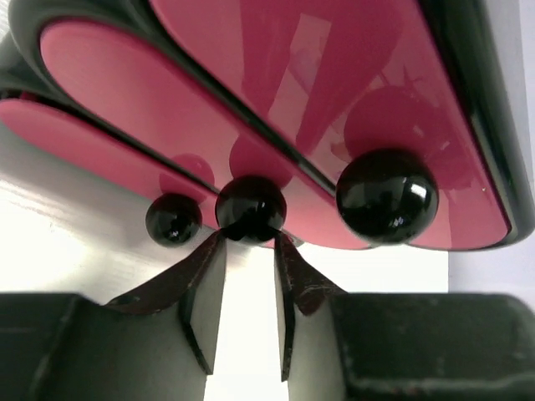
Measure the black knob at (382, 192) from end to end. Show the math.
Physical size ≈ 2.9 cm
Edges: (352, 162), (422, 231)
Size in the image = √((422 − 352)² + (231 − 162)²) = 98 px
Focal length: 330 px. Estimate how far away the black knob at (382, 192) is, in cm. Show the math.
Depth = focal length × physical size / size in the image = 330 × 2.9 / 98 = 9.8 cm
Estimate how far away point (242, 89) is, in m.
0.09
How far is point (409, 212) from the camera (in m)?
0.09
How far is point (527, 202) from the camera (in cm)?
11.8
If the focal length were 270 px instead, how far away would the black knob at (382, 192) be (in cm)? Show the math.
Depth = focal length × physical size / size in the image = 270 × 2.9 / 98 = 8.0 cm
